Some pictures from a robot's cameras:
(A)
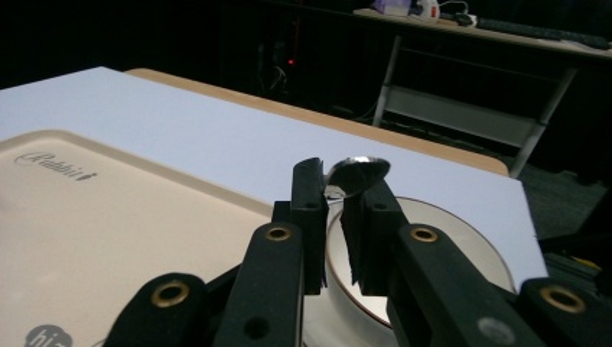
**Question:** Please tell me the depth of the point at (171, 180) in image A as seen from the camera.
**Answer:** 34.8 centimeters.

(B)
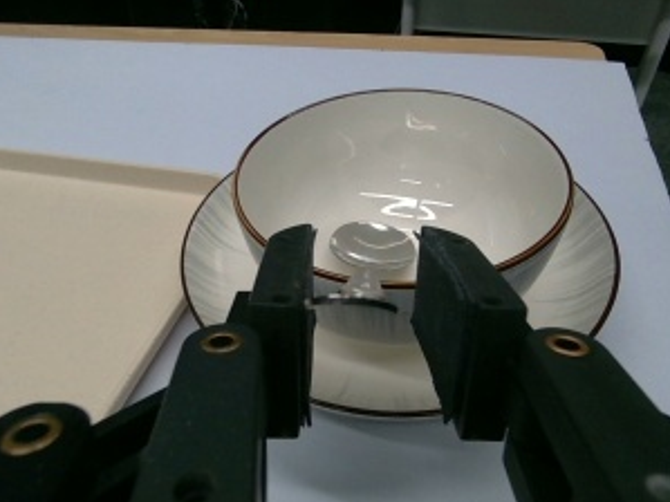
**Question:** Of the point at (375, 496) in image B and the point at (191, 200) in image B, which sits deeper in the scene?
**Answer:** The point at (191, 200) in image B.

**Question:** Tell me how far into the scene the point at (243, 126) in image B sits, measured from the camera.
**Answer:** 36.1 centimeters.

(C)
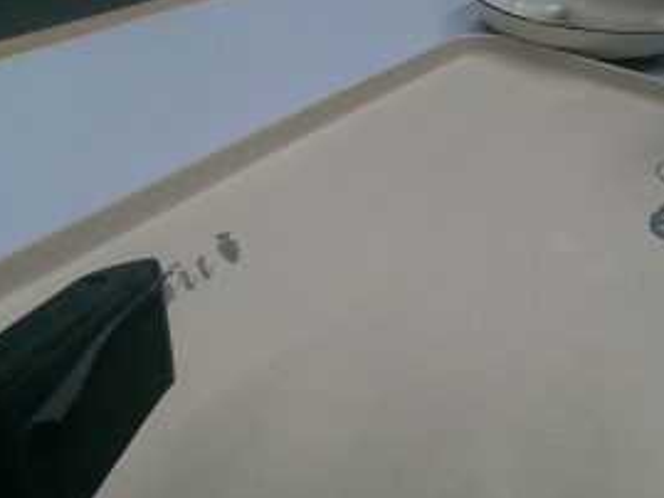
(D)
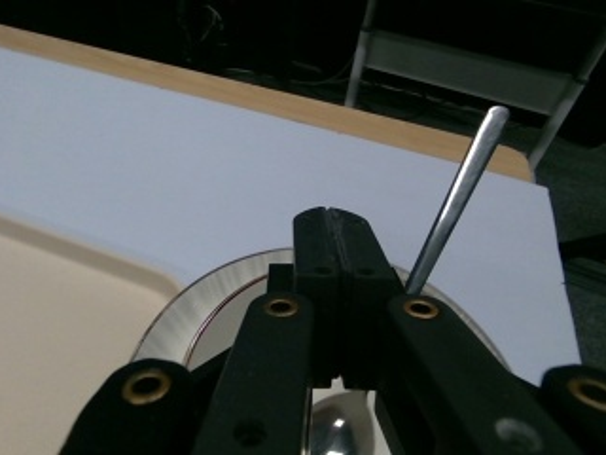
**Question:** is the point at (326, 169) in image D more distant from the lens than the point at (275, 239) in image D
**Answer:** Yes.

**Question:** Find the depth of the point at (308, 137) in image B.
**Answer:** 26.5 centimeters.

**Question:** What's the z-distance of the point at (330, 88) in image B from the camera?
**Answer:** 40.6 centimeters.

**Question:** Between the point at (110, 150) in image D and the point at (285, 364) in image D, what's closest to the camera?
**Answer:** The point at (285, 364) in image D.

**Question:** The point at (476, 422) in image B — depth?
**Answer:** 8.0 centimeters.

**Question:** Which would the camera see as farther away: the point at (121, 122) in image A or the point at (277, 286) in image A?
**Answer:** The point at (121, 122) in image A.

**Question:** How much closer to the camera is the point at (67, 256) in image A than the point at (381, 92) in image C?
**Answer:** 11.0 centimeters.

